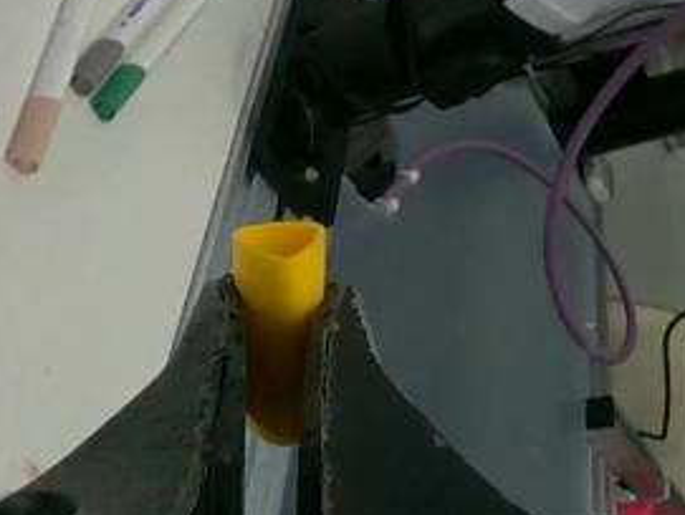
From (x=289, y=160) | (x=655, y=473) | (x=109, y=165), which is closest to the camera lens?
(x=109, y=165)

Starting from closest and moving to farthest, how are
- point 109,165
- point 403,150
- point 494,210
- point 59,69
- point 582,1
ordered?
point 59,69 < point 109,165 < point 582,1 < point 403,150 < point 494,210

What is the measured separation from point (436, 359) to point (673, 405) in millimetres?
582

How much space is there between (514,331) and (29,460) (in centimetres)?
50.7

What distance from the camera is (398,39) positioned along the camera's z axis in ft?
1.74

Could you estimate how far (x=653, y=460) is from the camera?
3.211 feet

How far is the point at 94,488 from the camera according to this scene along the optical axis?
0.08 metres

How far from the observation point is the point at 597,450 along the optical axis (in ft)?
3.02

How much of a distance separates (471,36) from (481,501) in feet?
1.46

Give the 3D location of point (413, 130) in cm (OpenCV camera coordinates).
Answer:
(5.1, -9.2, 70.5)

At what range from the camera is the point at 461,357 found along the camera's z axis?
70.2cm

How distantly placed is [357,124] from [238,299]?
1.519 ft

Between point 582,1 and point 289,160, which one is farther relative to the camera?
point 289,160

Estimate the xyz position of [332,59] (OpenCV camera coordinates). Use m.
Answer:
(-0.006, -0.112, 0.550)

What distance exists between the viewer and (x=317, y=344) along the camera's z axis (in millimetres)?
119

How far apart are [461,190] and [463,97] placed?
9.24 inches

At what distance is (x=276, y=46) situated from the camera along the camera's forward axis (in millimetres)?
566

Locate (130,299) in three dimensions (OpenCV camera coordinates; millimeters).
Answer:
(-89, 17, 421)

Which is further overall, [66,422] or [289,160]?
[289,160]

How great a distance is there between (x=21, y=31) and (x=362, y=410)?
340 millimetres

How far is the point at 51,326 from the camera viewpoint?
0.38 metres

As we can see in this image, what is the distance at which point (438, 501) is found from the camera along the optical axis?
77 millimetres
